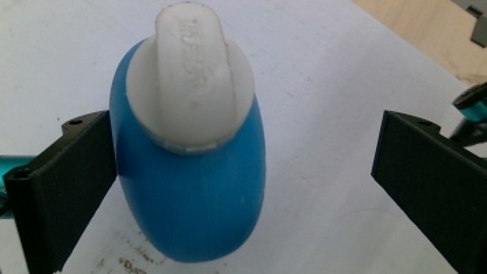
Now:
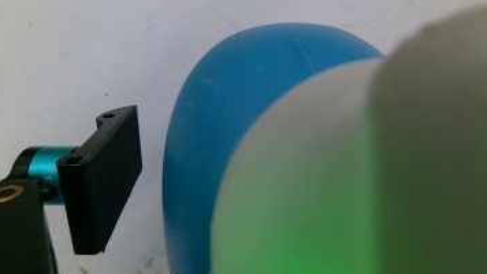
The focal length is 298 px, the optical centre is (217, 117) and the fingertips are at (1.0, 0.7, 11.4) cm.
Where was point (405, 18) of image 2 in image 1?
[294, 49]
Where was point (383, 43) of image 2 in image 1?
[280, 68]
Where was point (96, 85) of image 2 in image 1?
[48, 111]
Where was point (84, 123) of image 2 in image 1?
[36, 145]
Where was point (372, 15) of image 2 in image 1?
[271, 48]
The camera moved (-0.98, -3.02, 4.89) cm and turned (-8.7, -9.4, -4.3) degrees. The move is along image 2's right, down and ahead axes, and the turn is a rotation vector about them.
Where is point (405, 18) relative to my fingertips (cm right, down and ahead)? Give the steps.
In image 1: (294, 49)
Lens distortion: small
Corrected for the turn = (294, 49) rotated by (8.7, 9.4, 4.3) degrees = (362, 2)
Shift in x = 362 - 405 = -43 px
Pixels from centre = 362 - 217 = 145 px
Depth = (focal length * move right - pixels from centre * move ahead) / shift = (298 * (-0.98) - 145 * 4.89) / (-43) = (-292.04 - 709.05) / (-43) = -1001.09 / (-43) = 23.3 cm
Right of the camera ~ 14.9 cm
Down from the camera ~ -7.9 cm
From the fingertips = (right, down, depth) - fingertips = (14.9, -7.9, 23.3) - (1.0, 0.7, 11.4) = (13.9, -8.6, 11.9) cm
If I closed now, would that point be between the fingertips? no
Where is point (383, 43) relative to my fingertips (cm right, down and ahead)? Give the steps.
In image 1: (280, 68)
Lens distortion: small
Corrected for the turn = (280, 68) rotated by (8.7, 9.4, 4.3) degrees = (343, 23)
Shift in x = 343 - 383 = -40 px
Pixels from centre = 343 - 217 = 126 px
Depth = (focal length * move right - pixels from centre * move ahead) / shift = (298 * (-0.98) - 126 * 4.89) / (-40) = (-292.04 - 616.14) / (-40) = -908.18 / (-40) = 22.7 cm
Right of the camera ~ 12.8 cm
Down from the camera ~ -5.7 cm
From the fingertips = (right, down, depth) - fingertips = (12.8, -5.7, 22.7) - (1.0, 0.7, 11.4) = (11.8, -6.4, 11.3) cm
If I closed now, would that point be between the fingertips? no
